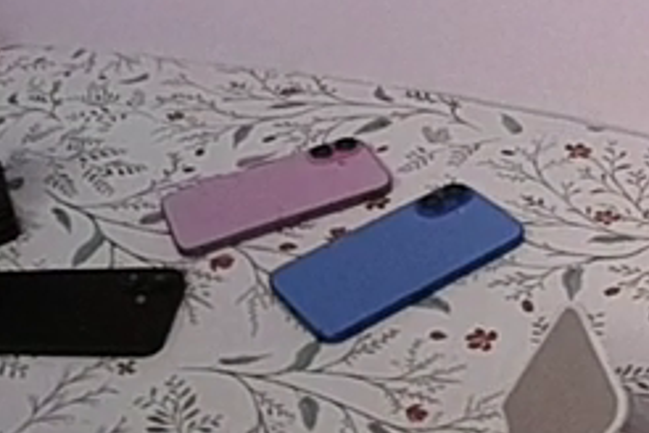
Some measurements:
<question>Tell me how far into the scene the black phone at pixel column 22, row 312 sits, measured from the camera. Give it in m. Answer in JSON.</question>
<answer>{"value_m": 0.547}</answer>
<question>What is the real-world size of the pink phone at pixel column 222, row 209 at its longest in m? Answer in JSON.</question>
<answer>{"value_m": 0.147}</answer>
